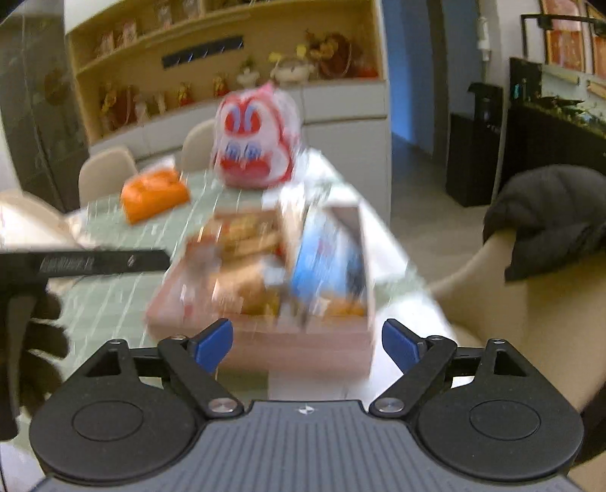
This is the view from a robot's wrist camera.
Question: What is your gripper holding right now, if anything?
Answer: Nothing; the jaws are open.

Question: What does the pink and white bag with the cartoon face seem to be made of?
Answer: Thin plastic, by the look of it.

Question: is the spot at x=438, y=41 nearer to camera compared to the snack box at x=265, y=337
Answer: nope

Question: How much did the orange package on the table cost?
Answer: I can't tell its price from the photo.

